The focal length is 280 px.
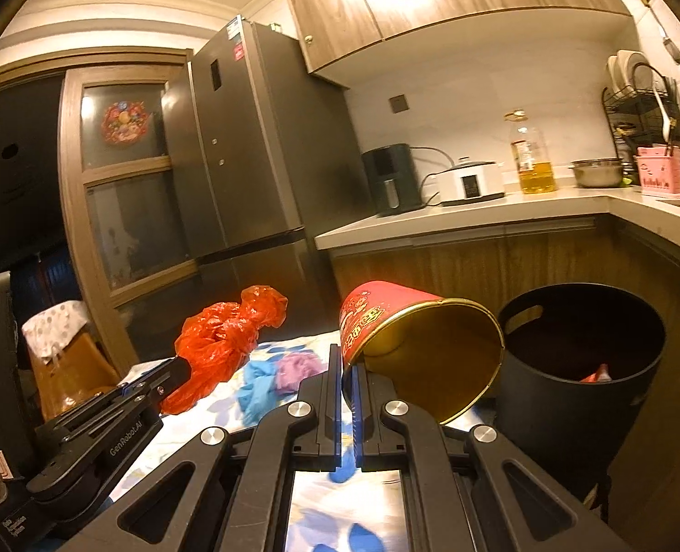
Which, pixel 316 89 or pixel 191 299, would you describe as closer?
pixel 316 89

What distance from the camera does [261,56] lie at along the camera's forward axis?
2.663 feet

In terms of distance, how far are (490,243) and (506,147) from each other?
64.9cm

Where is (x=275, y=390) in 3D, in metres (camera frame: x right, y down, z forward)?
(-0.085, 0.150, 0.344)

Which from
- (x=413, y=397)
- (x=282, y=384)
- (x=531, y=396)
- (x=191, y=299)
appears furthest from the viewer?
(x=191, y=299)

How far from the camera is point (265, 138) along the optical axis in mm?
844

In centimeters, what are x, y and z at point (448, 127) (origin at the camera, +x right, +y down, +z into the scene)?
(50.5, -70.5, 113.0)

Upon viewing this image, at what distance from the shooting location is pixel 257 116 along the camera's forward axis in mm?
828

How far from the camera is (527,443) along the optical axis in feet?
0.666

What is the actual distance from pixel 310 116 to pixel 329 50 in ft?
1.099

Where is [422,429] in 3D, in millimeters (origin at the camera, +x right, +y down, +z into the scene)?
(23, 42, 68)

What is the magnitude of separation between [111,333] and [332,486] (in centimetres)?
125.4

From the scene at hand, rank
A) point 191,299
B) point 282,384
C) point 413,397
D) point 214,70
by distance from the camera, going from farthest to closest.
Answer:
point 191,299 → point 214,70 → point 282,384 → point 413,397

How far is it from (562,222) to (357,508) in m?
0.813

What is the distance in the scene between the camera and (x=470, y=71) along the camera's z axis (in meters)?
0.966

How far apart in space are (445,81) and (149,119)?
5.137 feet

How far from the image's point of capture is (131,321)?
1.042 m

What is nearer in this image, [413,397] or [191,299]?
[413,397]

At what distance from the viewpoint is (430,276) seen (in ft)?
2.830

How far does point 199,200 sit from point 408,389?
1.253 m

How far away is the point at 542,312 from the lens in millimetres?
330

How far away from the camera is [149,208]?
46.82 inches

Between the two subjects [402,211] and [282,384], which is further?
[402,211]
